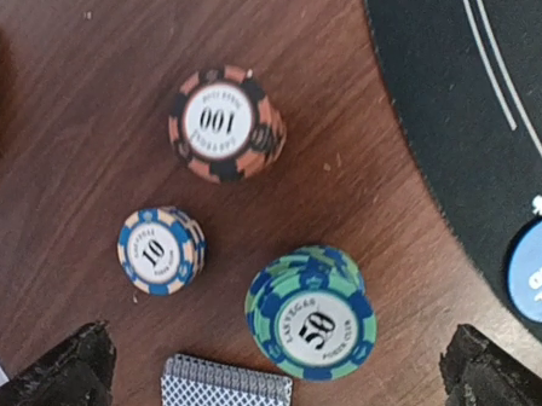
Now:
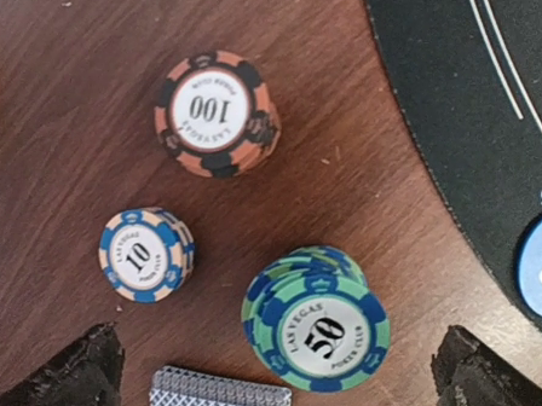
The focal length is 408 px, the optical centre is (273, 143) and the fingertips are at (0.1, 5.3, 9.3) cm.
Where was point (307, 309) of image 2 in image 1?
[301, 304]
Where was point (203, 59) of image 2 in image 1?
[213, 73]
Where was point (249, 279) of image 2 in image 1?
[253, 275]
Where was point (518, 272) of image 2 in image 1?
[508, 276]
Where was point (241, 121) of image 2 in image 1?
[245, 132]
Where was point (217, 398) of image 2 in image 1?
[222, 384]
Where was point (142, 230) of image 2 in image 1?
[157, 228]
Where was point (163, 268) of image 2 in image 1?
[176, 264]
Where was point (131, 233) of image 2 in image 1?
[147, 231]
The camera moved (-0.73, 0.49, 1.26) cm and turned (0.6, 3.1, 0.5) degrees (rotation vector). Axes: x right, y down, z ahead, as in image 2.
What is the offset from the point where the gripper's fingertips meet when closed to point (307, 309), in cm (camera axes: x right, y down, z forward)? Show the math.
Match in image 1: (301, 304)
Lens distortion: small
Without the rotation = (301, 304) rotated by (-0.6, -3.1, -0.5) degrees = (280, 308)
Parallax in x = 280 - 307 = -27 px
Pixels from centre = 280 - 273 = 7 px
Depth = (focal length * move right - pixels from centre * move ahead) / parallax = (408 * (-0.73) - 7 * 1.26) / (-27) = (-297.84 - 8.82) / (-27) = -306.66 / (-27) = 11.4 cm
Right of the camera ≈ 1.0 cm
Down from the camera ≈ 4.9 cm
From the fingertips = (right, down, depth) - fingertips = (1.0, 4.9, 11.4) - (0.1, 5.3, 9.3) = (0.9, -0.4, 2.1) cm
Between the fingers? no
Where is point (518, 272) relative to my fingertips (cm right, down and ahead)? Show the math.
Match in image 1: (508, 276)
Lens distortion: too large to triangulate
Depth by eye ≈ 14.0 cm
Right of the camera ≈ 10.0 cm
Down from the camera ≈ 5.3 cm
From the fingertips = (right, down, depth) - fingertips = (10.0, 5.3, 14.0) - (0.1, 5.3, 9.3) = (9.9, 0.0, 4.7) cm
Between the fingers? no
